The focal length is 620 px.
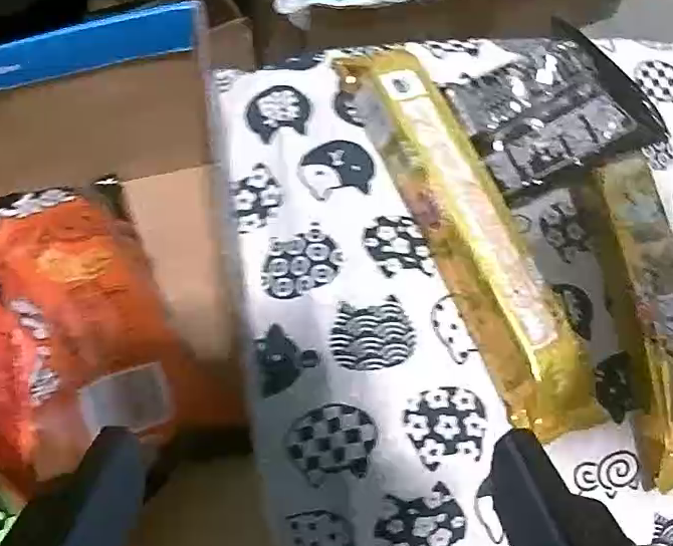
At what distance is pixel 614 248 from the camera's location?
11.66 inches

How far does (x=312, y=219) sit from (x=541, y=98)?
13.1 centimetres

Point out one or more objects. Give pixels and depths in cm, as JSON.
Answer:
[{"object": "orange bag", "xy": [77, 301], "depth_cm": 20.5}, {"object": "black pack", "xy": [559, 110], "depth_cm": 28.9}]

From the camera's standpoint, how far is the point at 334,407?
0.259 m

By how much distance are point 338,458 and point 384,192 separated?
0.134 metres

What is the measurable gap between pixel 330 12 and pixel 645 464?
0.398 meters

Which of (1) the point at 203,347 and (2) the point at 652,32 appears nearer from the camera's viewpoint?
(1) the point at 203,347

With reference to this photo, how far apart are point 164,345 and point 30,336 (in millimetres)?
55

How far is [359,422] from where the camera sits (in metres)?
0.256

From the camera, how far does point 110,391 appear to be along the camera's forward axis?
19.5 centimetres

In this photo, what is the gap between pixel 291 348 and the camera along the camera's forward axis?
0.907ft

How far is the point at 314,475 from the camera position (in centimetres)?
25.1

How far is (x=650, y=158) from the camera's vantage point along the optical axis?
34.8 centimetres

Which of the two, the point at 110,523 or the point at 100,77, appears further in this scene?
the point at 100,77

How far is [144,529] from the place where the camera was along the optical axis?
9.60 inches

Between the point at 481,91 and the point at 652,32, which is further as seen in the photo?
the point at 652,32

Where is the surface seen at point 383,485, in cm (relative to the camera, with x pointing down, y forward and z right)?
(8.8, 24.6, 2.0)

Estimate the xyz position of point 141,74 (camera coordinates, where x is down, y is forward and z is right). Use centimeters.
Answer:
(-8.6, 24.9, -8.4)
